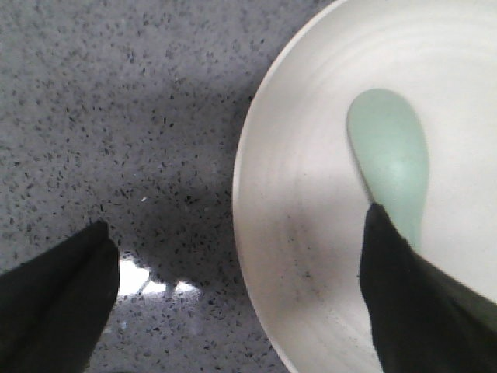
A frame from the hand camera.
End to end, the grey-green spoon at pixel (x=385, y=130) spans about 0.073m.
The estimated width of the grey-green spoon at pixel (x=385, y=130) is 0.031m.
